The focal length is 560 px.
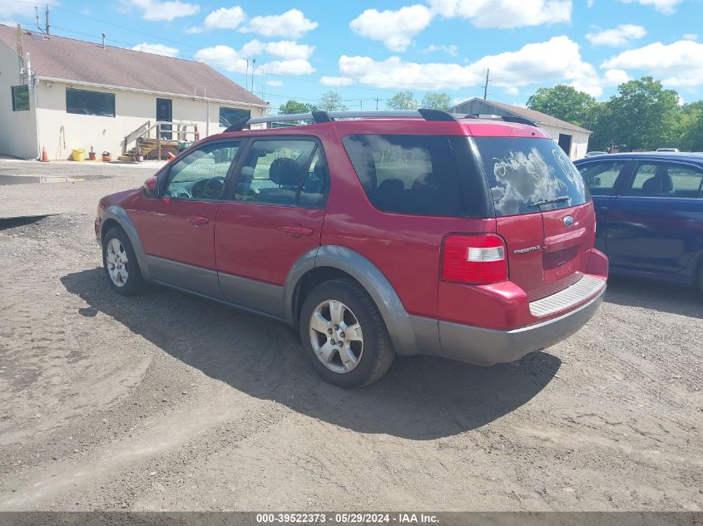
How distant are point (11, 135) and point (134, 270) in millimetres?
26146

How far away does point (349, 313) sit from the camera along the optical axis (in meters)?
3.85

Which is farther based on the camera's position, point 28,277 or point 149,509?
point 28,277

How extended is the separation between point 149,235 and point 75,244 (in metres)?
3.31

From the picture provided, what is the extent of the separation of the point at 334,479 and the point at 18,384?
2474 millimetres

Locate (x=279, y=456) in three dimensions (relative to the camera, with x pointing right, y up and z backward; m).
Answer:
(-0.41, -1.10, -3.17)

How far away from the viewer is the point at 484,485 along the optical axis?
2.95 m

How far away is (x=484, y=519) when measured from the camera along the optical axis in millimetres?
2684

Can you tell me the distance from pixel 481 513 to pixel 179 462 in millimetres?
1629

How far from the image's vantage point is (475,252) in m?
3.25

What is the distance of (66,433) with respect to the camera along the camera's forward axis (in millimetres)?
3355

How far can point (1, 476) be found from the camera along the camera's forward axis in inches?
115

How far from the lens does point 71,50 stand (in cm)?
2922

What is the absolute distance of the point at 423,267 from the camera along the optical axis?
341 centimetres

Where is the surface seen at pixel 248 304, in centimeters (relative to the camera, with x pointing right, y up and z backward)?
(-85, -34, -459)

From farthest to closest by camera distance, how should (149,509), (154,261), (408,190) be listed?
1. (154,261)
2. (408,190)
3. (149,509)

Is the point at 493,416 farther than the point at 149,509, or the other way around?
the point at 493,416

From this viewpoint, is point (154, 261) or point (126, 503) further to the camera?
point (154, 261)

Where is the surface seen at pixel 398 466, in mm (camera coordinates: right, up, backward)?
(259, -1133, -3107)

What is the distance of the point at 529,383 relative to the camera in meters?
4.17

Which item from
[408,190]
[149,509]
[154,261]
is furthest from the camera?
[154,261]

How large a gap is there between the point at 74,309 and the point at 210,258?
66.5 inches

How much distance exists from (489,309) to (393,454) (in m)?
1.00
